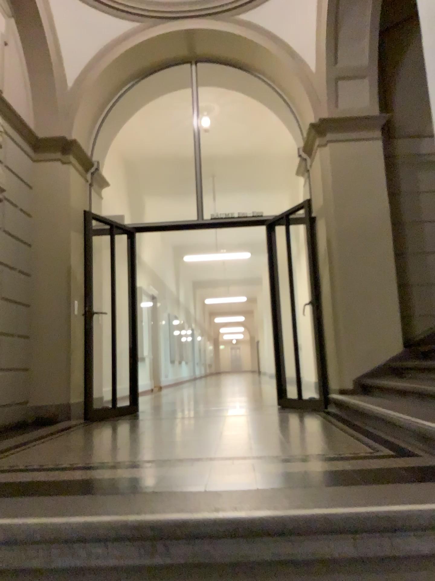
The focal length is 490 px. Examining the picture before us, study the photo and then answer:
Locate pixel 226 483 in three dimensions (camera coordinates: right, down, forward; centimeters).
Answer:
(3, 77, 194)

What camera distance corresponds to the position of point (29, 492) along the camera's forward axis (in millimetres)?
2000

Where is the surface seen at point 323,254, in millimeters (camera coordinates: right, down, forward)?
(1078, -353, 4992)

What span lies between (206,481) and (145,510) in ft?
1.43

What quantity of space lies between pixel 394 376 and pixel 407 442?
1993mm

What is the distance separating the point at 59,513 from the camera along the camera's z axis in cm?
163

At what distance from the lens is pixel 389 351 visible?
16.0 ft

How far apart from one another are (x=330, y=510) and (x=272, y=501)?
0.22 meters

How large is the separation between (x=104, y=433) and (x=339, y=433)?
5.57 ft

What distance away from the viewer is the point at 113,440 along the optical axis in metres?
3.22

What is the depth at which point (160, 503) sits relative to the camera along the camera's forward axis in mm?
1687

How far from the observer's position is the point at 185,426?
3.72m

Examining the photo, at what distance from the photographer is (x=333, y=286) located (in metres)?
4.97

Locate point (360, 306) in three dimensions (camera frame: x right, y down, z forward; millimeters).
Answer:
(1431, 177, 4934)

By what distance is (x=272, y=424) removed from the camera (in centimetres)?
367

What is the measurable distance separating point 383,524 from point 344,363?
3488mm

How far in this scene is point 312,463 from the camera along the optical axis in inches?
88.9
